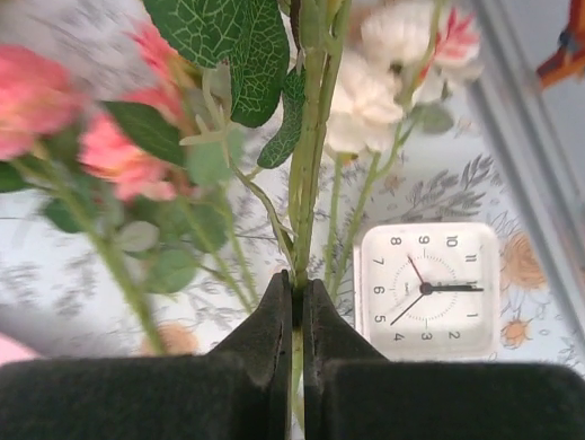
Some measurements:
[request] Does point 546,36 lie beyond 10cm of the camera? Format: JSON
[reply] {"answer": true}
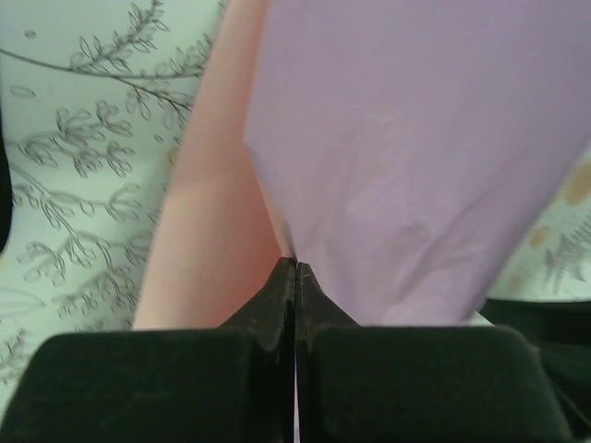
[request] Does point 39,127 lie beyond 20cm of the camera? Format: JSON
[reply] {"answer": false}
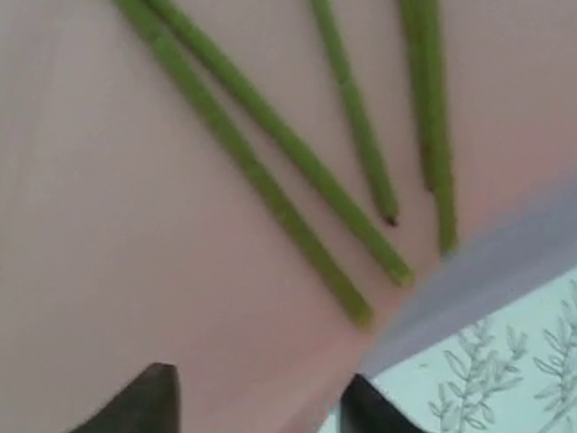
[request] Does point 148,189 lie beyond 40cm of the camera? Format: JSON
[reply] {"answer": false}
